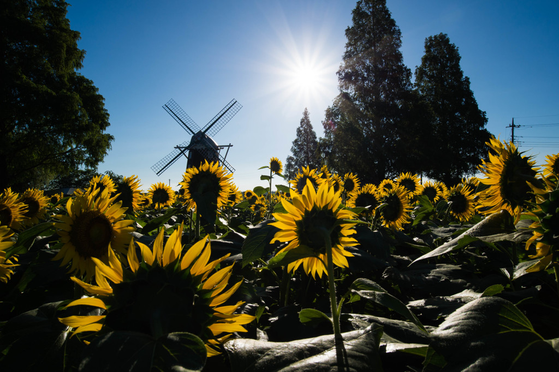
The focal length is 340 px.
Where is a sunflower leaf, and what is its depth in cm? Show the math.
Location: (290, 256)
Edge pixels: (268, 263), (311, 250)
Size in pixels = √((311 − 268)² + (263 − 250)²) = 45 px
True size ≈ 12.3 cm
Distance = focal length × true size ÷ size in pixels = 340 × 12.3 ÷ 45 = 92.9 cm
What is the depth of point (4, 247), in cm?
127.1
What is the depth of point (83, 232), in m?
1.280
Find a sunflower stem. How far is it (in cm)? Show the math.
Location: (332, 288)
Edge pixels: (326, 233), (338, 339)
Size in pixels = √((338 − 326)² + (339 − 233)²) = 107 px
True size ≈ 26.8 cm
Distance = focal length × true size ÷ size in pixels = 340 × 26.8 ÷ 107 = 85.2 cm
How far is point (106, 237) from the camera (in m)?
1.311
